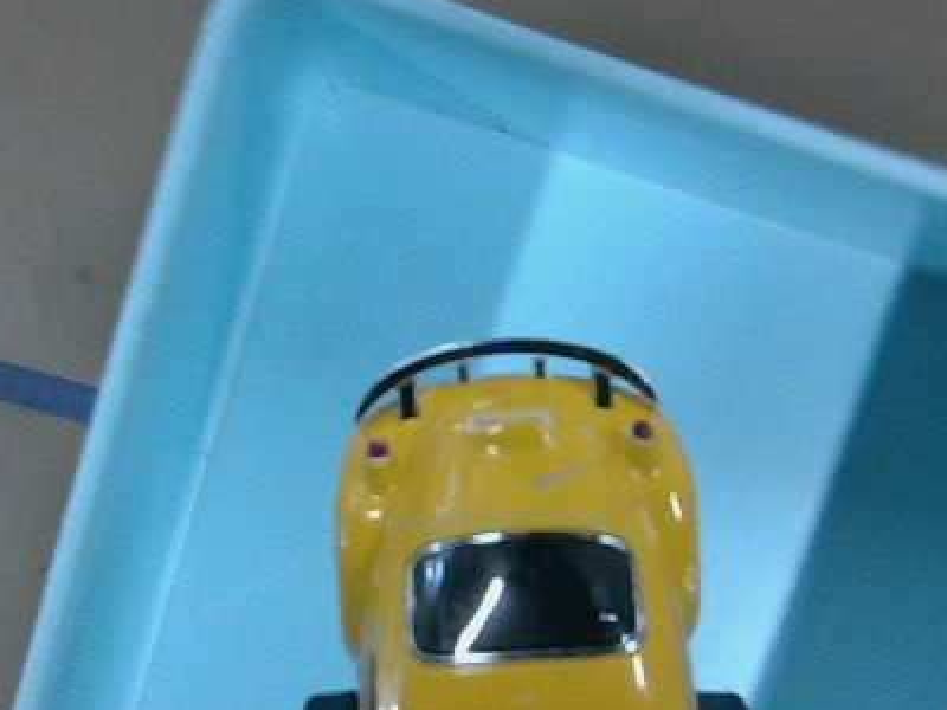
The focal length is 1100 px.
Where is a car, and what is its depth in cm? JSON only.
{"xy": [517, 536], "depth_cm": 13.8}
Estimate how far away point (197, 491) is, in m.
0.275
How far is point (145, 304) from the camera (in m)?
0.181
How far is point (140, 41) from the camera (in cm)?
26.5
